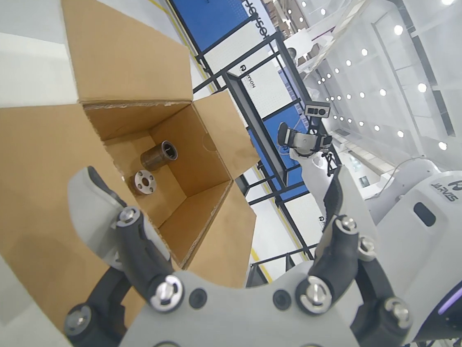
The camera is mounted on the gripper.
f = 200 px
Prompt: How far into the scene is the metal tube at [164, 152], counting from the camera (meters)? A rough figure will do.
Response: Approximately 0.46 m

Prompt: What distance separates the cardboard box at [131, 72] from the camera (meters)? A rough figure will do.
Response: Approximately 0.28 m

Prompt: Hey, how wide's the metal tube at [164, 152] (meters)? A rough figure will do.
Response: Approximately 0.05 m

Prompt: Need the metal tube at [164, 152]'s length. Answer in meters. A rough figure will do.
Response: Approximately 0.09 m

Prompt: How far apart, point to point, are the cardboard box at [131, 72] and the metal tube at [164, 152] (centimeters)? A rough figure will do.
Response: Approximately 21 cm

